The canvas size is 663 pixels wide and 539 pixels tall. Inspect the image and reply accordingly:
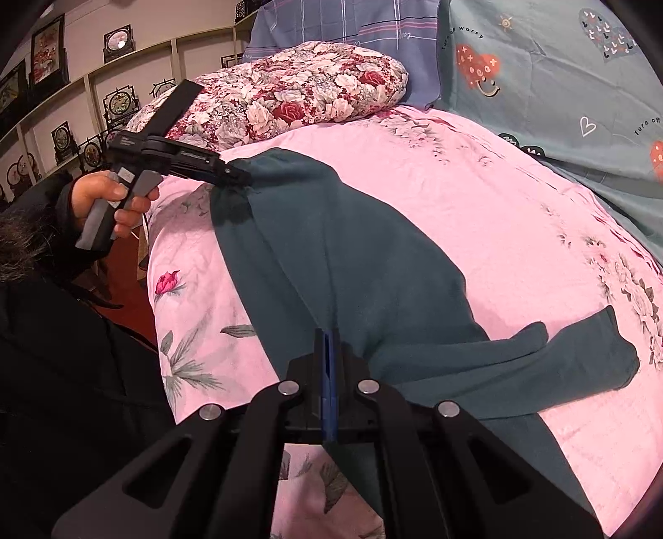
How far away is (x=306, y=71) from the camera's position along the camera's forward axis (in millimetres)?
579

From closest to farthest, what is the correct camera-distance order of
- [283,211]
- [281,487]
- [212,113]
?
[281,487] → [283,211] → [212,113]

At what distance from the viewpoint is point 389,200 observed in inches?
12.71

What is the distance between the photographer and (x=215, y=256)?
0.23m

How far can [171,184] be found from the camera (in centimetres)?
35.6

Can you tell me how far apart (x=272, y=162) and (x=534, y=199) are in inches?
17.55

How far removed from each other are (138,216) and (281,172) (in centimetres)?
18.8

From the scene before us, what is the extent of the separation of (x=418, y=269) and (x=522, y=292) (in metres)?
0.13

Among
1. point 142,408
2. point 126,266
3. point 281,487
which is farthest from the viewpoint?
point 126,266

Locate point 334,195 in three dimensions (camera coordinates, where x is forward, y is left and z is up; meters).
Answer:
(0.283, -0.004, 0.084)

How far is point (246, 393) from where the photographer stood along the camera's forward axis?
14.3cm

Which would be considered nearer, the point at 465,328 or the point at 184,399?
the point at 184,399

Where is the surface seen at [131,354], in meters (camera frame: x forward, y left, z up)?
(0.175, 0.185, -0.079)

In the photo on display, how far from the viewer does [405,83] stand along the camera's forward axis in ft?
1.99

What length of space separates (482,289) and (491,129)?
22.94 inches

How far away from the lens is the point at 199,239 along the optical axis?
25.3cm

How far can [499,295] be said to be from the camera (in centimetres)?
21.0

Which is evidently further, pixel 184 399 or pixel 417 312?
pixel 417 312

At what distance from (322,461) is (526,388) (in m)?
0.15

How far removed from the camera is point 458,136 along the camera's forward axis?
0.52 meters

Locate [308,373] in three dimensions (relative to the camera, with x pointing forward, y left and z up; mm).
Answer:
(89, 9, -38)

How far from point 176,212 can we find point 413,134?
20.43 inches

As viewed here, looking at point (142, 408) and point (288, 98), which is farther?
point (288, 98)
